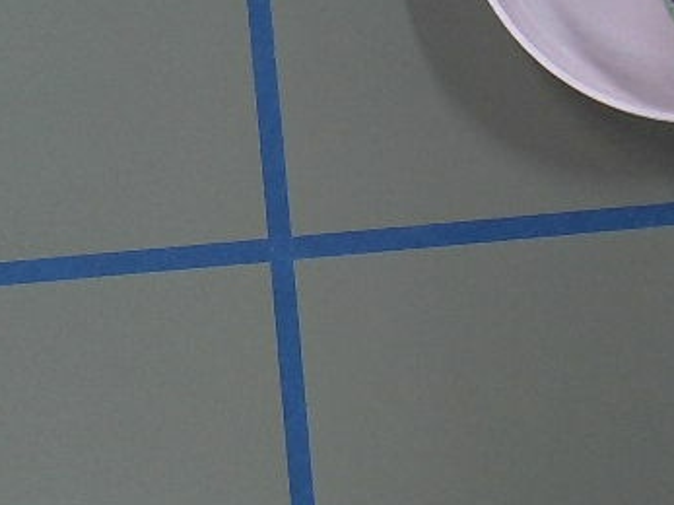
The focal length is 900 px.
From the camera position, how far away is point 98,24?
40.0 centimetres

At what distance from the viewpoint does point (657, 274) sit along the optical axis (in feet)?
1.260

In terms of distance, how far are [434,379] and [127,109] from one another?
0.176 m

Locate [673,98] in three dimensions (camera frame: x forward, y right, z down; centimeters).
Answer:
(37.3, 14.0, -6.4)

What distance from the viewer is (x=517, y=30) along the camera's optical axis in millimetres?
362

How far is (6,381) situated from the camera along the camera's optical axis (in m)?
0.391

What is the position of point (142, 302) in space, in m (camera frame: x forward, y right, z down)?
(0.391, -0.083, 0.021)

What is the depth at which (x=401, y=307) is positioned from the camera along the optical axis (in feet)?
1.270

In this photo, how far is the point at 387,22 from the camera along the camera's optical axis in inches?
15.58

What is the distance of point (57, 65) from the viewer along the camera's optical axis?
1.311 ft

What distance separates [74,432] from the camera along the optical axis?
388 millimetres

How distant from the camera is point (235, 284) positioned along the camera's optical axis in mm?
390

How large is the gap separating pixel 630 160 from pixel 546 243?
0.051m

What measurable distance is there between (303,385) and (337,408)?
17mm

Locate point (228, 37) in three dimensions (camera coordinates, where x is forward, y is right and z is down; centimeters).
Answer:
(39.8, -4.7, -9.3)

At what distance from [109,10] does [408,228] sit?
0.524ft

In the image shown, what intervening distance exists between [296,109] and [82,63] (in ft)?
0.309

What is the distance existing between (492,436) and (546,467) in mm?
27
